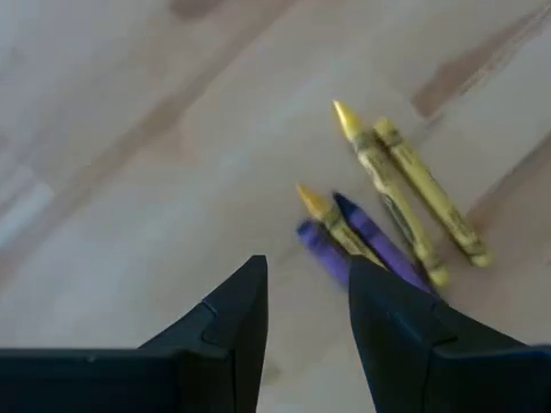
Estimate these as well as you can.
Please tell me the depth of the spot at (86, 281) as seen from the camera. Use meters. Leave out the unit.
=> 0.160
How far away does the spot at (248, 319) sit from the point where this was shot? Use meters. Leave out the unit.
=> 0.067
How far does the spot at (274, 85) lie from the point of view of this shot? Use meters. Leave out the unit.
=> 0.167
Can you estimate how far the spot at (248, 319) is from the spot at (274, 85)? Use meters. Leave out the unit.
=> 0.124
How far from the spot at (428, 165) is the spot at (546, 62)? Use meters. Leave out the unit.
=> 0.077
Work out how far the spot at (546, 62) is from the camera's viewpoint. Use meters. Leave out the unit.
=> 0.174
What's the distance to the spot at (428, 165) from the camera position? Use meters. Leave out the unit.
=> 0.169
